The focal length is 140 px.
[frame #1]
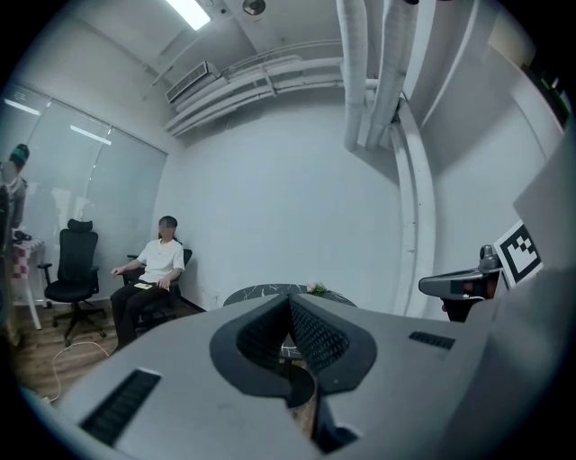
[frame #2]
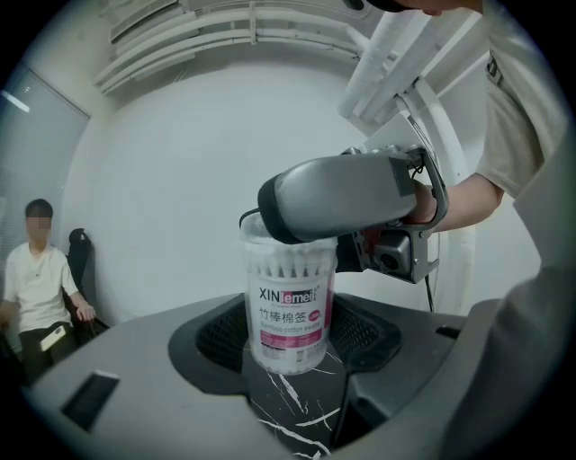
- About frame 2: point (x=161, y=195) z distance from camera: 2.3 feet
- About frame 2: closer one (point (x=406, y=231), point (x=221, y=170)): Point (x=406, y=231)
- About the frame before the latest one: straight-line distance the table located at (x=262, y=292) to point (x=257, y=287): 0.4 feet
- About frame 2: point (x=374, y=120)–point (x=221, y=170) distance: 4.5 feet
